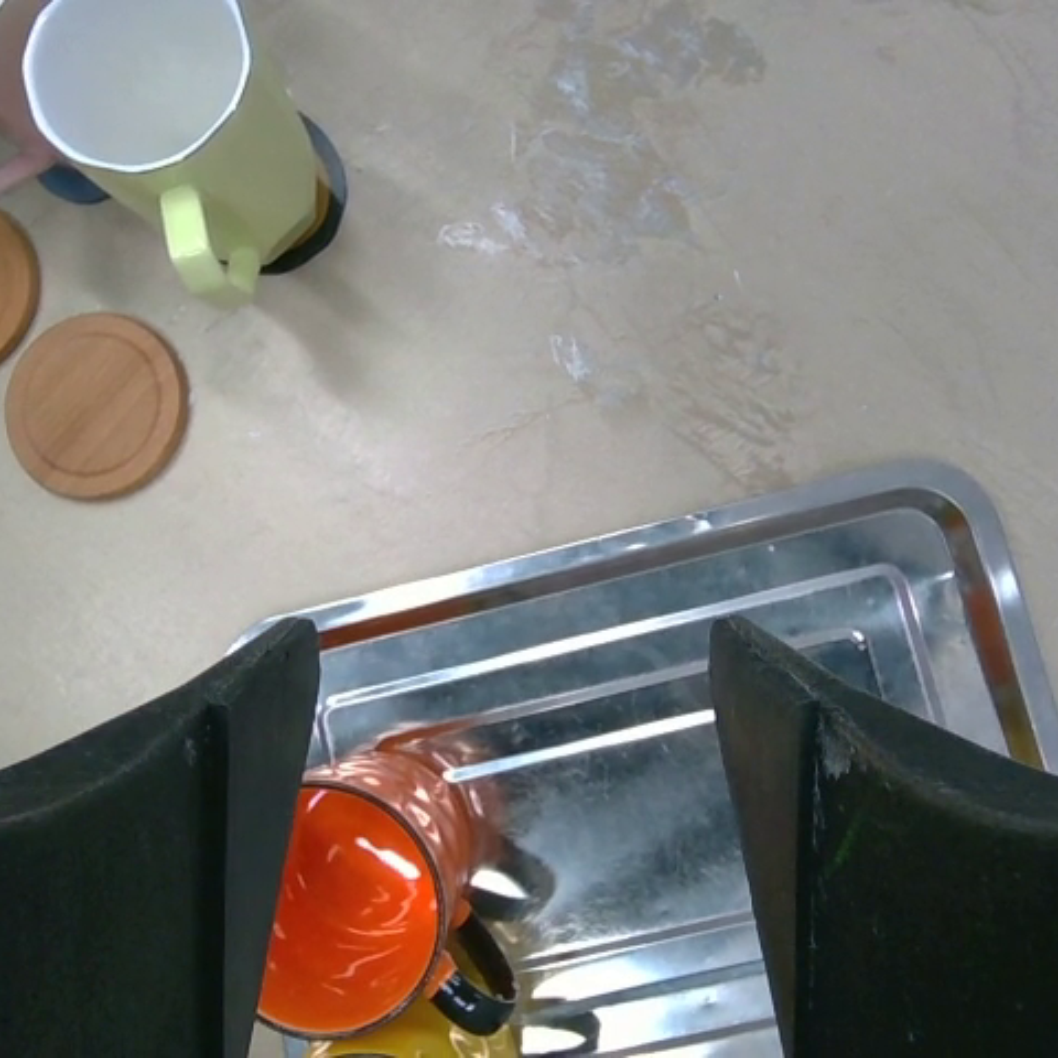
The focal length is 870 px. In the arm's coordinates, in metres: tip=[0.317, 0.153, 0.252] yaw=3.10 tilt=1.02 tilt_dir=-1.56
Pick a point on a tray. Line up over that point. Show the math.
Tray: pixel (946, 503)
Spot straight below the gripper: (565, 642)
Offset right in the image ≈ 0.165 m
Offset up in the image ≈ 0.058 m
Image right, in the arm's axes = (cos(yaw), sin(yaw)) = (cos(3.10), sin(3.10)) = (-0.999, 0.042)
Image up, in the arm's axes = (-sin(yaw), cos(yaw)) = (-0.042, -0.999)
Move = offset right · image right + offset up · image up = 0.165 · (-0.999, 0.042) + 0.058 · (-0.042, -0.999) = (-0.167, -0.051) m
Target = tip + move = (0.317, 0.153) + (-0.167, -0.051) = (0.150, 0.102) m
Distance to move = √((-0.167)² + (-0.051)²) = 0.175 m
Lined up before moving (within 0.02 m)? 0.175 ≥ 0.02, so no
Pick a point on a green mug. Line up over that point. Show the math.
Green mug: pixel (164, 113)
Spot straight below the gripper: (565, 642)
Offset right in the image ≈ -0.154 m
Offset up in the image ≈ 0.209 m
Image right, in the arm's axes = (cos(yaw), sin(yaw)) = (cos(3.10), sin(3.10)) = (-0.999, 0.042)
Image up, in the arm's axes = (-sin(yaw), cos(yaw)) = (-0.042, -0.999)
Move = offset right · image right + offset up · image up = -0.154 · (-0.999, 0.042) + 0.209 · (-0.042, -0.999) = (0.145, -0.215) m
Target = tip + move = (0.317, 0.153) + (0.145, -0.215) = (0.462, -0.062) m
Distance to move = √(0.145² + (-0.215)²) = 0.259 m
Lined up before moving (within 0.02 m)? 0.259 ≥ 0.02, so no
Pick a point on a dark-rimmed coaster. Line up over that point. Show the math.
Dark-rimmed coaster: pixel (322, 203)
Spot straight below the gripper: (565, 642)
Offset right in the image ≈ -0.112 m
Offset up in the image ≈ 0.207 m
Image right, in the arm's axes = (cos(yaw), sin(yaw)) = (cos(3.10), sin(3.10)) = (-0.999, 0.042)
Image up, in the arm's axes = (-sin(yaw), cos(yaw)) = (-0.042, -0.999)
Move = offset right · image right + offset up · image up = -0.112 · (-0.999, 0.042) + 0.207 · (-0.042, -0.999) = (0.103, -0.211) m
Target = tip + move = (0.317, 0.153) + (0.103, -0.211) = (0.420, -0.058) m
Distance to move = √(0.103² + (-0.211)²) = 0.235 m
Lined up before moving (within 0.02 m)? 0.235 ≥ 0.02, so no
